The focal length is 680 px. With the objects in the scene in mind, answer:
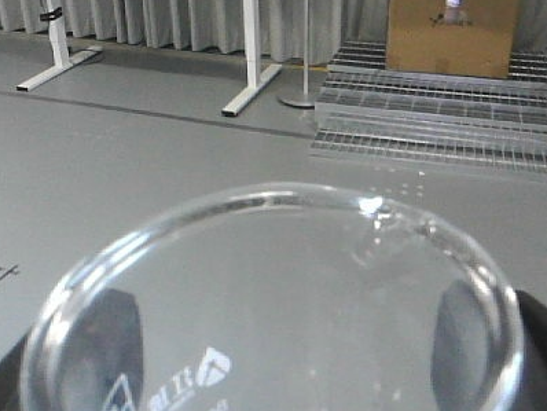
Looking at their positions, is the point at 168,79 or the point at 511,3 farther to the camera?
the point at 168,79

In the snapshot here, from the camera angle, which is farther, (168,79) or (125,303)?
(168,79)

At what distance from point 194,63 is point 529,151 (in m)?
1.810

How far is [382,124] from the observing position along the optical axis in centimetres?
266.6

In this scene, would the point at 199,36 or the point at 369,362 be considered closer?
the point at 369,362

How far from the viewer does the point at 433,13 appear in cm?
261.9

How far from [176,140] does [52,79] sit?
1.038m

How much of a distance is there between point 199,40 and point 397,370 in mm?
3635

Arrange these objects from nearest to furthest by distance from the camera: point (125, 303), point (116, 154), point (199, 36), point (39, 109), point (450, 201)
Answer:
point (125, 303) < point (450, 201) < point (116, 154) < point (39, 109) < point (199, 36)

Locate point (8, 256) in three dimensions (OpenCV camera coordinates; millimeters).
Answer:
(-776, 147, 2043)

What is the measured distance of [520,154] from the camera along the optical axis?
2.540m

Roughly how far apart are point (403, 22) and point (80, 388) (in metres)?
2.729

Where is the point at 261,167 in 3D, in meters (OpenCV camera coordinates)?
(-0.044, -0.144, 2.524)

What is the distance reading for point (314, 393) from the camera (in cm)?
13.2

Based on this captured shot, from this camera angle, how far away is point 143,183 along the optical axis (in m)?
2.427

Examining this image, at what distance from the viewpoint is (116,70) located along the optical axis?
347.6cm

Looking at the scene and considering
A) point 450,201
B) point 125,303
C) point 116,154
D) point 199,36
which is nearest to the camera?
point 125,303

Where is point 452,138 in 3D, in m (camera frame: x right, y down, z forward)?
(0.693, -0.260, 2.596)

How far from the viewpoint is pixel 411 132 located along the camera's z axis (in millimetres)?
2640

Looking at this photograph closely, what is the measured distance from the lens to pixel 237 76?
11.110 ft

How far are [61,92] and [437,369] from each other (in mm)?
3313

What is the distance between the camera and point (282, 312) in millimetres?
132

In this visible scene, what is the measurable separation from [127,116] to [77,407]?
2.952 metres
